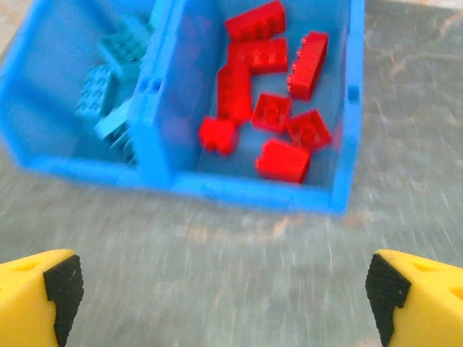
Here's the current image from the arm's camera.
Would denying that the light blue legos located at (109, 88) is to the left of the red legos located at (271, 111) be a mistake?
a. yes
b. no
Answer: a
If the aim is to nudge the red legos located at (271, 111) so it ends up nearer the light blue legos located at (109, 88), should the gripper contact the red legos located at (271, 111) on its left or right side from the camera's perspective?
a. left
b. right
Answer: b
